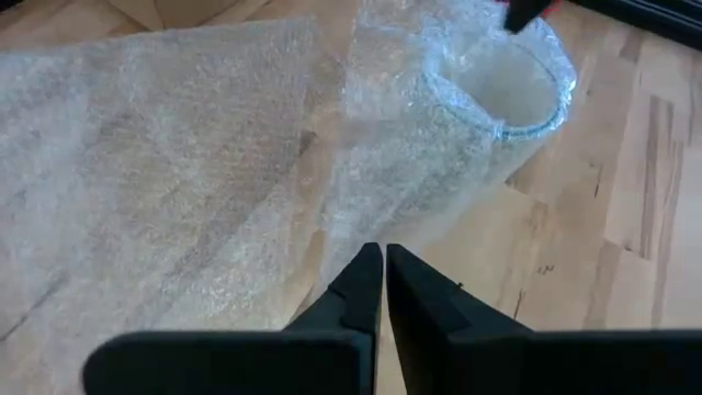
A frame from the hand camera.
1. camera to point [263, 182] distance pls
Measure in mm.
285mm from the camera.
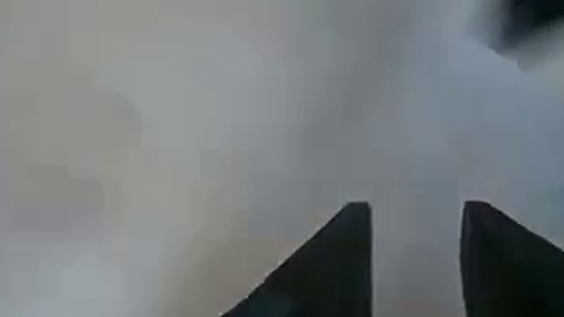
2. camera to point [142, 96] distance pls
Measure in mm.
295mm from the camera.
